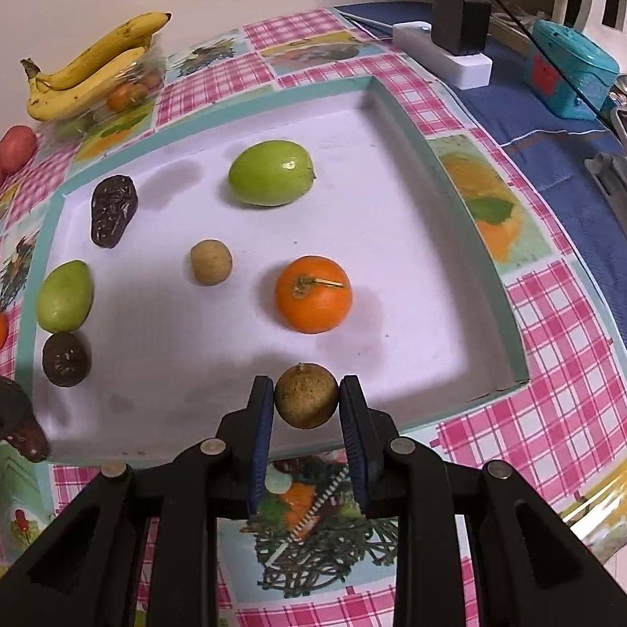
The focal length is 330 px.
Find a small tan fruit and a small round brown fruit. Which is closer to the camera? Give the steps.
Small tan fruit: at (210, 262), depth ≈ 16.5 cm
Small round brown fruit: at (306, 396), depth ≈ 11.1 cm
Compare the depths: 11.1 < 16.5
Closer: small round brown fruit
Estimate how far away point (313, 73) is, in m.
0.245
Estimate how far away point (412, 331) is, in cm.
15.3
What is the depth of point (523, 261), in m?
0.158
